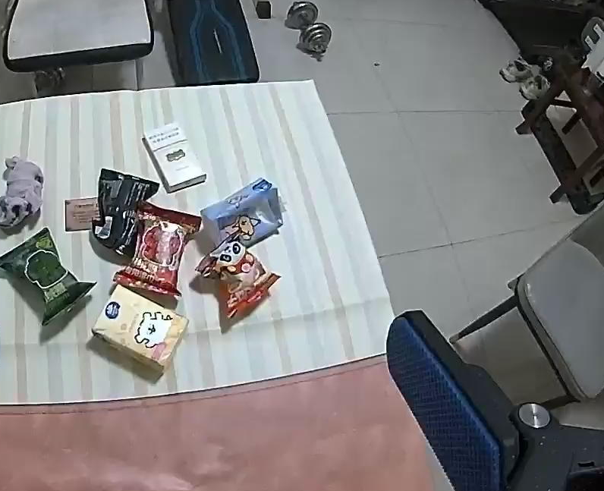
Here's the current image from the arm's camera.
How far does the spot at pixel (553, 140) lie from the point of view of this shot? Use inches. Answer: 81.0 inches
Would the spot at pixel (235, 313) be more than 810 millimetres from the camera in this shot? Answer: no
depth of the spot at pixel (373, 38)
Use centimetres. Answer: 204.7 centimetres
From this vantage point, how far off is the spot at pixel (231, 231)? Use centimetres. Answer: 59.8 centimetres
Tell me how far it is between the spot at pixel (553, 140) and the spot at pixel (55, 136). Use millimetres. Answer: 2216 millimetres
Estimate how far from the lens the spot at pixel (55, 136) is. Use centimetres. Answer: 60.9 centimetres
